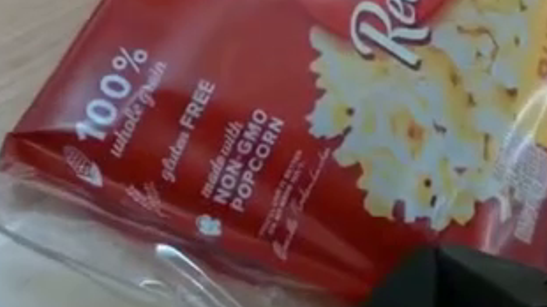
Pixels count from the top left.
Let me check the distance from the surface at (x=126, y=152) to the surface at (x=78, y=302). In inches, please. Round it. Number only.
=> 1
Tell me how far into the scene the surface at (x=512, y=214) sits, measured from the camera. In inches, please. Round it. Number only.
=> 4
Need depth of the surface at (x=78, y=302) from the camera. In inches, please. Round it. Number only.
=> 4
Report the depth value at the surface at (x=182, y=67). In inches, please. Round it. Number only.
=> 4
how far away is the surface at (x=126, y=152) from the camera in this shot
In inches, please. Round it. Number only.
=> 4
